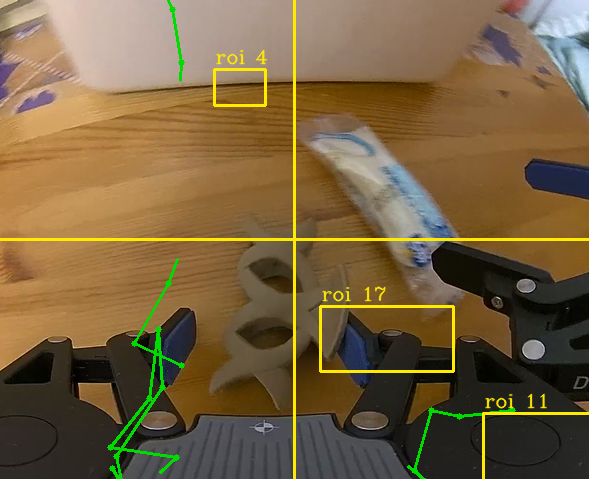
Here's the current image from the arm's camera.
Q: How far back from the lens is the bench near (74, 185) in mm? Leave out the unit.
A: 182
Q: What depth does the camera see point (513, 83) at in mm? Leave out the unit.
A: 288
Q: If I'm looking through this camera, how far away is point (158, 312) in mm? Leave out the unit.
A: 171
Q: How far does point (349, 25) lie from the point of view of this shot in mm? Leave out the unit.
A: 167
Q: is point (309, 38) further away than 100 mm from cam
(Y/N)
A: Y.
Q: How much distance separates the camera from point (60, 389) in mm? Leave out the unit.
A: 62
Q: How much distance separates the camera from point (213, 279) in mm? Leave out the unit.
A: 180
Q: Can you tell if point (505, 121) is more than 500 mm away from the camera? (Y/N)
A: N.
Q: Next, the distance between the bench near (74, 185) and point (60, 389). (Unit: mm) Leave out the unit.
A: 158
